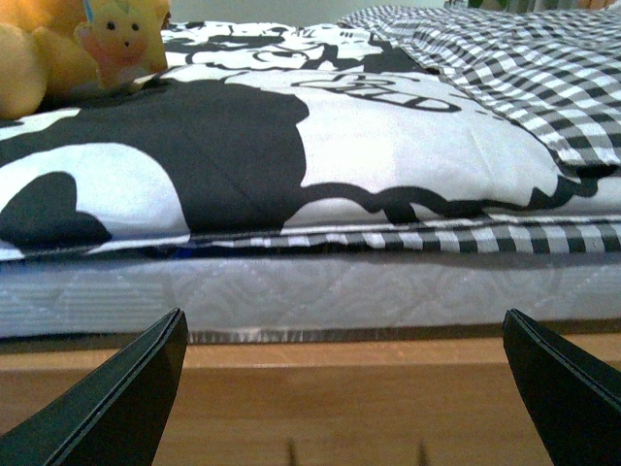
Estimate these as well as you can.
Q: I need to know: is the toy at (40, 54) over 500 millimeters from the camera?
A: No.
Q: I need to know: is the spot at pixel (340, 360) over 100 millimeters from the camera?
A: Yes.
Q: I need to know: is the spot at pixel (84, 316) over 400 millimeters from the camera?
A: No.
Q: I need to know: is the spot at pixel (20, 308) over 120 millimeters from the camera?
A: Yes.
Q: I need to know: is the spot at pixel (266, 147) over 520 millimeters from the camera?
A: No.
